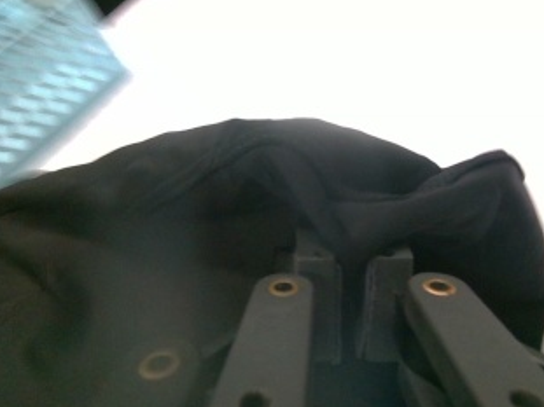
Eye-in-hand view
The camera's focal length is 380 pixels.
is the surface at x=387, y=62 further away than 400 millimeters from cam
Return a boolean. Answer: False
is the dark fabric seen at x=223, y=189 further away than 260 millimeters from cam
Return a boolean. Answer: False
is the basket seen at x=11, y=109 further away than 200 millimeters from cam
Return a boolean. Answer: True
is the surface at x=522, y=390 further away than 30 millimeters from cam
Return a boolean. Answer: True
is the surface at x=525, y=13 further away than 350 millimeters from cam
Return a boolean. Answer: False
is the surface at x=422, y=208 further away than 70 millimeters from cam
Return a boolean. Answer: True
